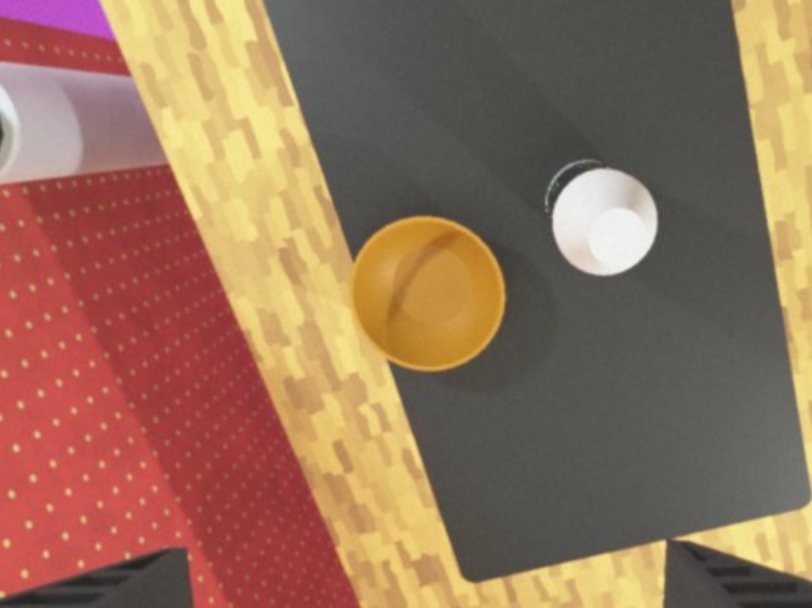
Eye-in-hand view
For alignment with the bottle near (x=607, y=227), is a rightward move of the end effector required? yes
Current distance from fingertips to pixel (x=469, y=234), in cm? 43.9
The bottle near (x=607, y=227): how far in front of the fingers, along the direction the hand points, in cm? 29.2
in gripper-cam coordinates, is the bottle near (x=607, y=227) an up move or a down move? up
